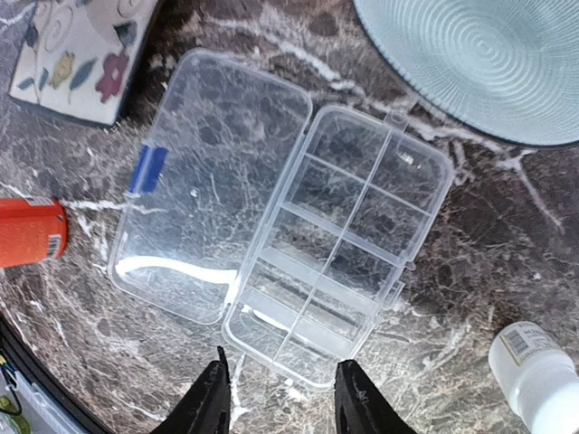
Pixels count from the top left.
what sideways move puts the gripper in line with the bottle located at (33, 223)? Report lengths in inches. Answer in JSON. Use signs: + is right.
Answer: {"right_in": -7.3}
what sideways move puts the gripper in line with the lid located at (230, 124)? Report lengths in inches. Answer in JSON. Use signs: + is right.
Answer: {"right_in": -1.1}
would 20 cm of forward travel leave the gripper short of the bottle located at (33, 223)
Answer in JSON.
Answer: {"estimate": false}
